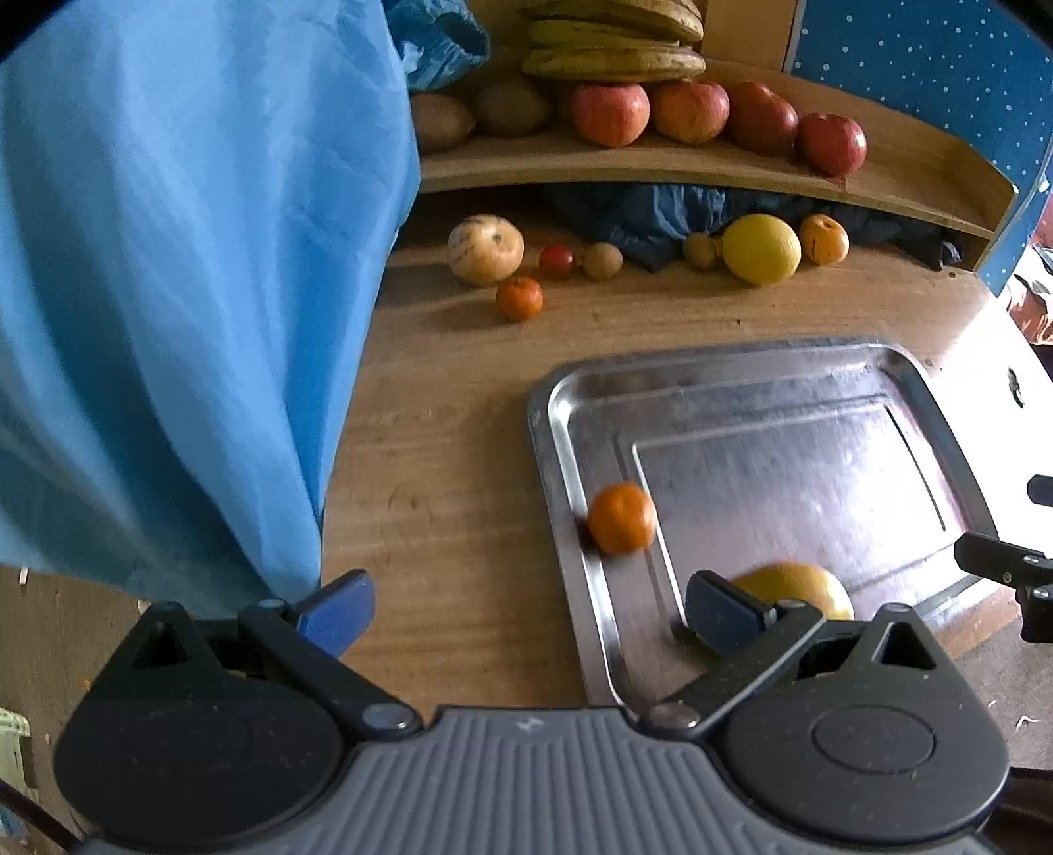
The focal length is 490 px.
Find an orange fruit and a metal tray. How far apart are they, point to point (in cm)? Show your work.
Orange fruit: at (623, 517), depth ~ 21.4 cm
Metal tray: at (817, 452), depth ~ 25.8 cm
Gap in the image plane ~ 13.5 cm
Depth gap = 25.8 - 21.4 = 4.4 cm
Total distance = sqrt(gap in the image plane**2 + depth gap**2) = sqrt(13.5**2 + 4.4**2) = 14.2 cm
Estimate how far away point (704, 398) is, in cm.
27.5
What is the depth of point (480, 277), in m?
0.305
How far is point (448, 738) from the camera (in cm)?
5.6
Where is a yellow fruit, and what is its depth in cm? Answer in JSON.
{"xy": [758, 244], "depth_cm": 30.0}
